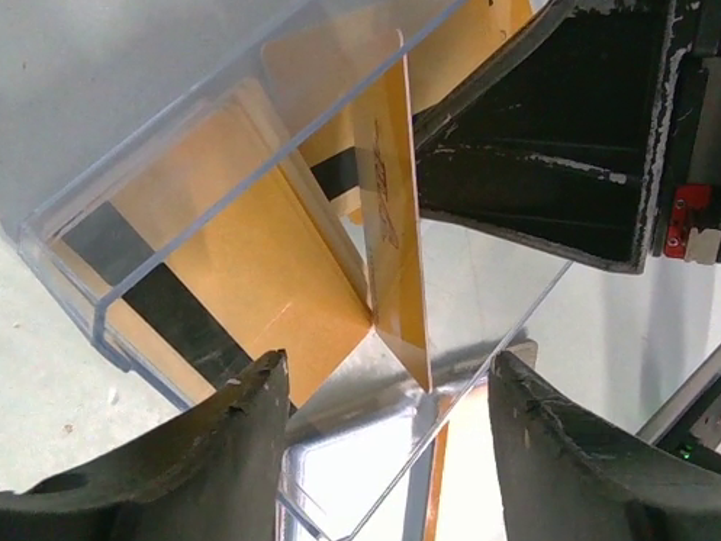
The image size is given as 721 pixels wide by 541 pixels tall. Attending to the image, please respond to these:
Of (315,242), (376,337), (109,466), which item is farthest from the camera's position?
(376,337)

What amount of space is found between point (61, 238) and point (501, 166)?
0.110 metres

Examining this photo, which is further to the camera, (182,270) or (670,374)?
(670,374)

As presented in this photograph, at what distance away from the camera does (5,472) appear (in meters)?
0.162

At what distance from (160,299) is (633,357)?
0.323 meters

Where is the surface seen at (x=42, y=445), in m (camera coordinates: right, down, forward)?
(-0.083, 0.046, 0.166)

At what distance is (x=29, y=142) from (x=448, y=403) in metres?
0.182

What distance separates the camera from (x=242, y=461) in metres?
0.101

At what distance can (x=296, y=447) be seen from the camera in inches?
8.25

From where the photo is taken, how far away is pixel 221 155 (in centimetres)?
17.0

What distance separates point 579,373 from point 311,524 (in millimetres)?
192

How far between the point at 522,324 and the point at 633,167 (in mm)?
162

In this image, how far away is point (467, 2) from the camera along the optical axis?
0.209 metres

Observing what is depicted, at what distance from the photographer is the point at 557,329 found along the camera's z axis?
0.316 m

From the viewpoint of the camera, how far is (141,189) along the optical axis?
0.161 metres

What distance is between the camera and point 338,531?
0.761 ft

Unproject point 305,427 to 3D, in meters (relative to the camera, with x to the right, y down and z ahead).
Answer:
(-0.019, 0.054, 0.217)

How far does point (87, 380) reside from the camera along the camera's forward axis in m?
0.169

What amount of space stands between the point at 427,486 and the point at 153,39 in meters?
0.200

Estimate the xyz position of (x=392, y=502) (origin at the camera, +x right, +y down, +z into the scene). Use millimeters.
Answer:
(13, 95, 253)

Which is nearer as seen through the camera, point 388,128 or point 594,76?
point 594,76

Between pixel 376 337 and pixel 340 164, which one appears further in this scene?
pixel 376 337

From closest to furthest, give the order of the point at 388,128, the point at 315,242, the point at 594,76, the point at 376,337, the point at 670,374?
the point at 594,76 → the point at 388,128 → the point at 315,242 → the point at 376,337 → the point at 670,374
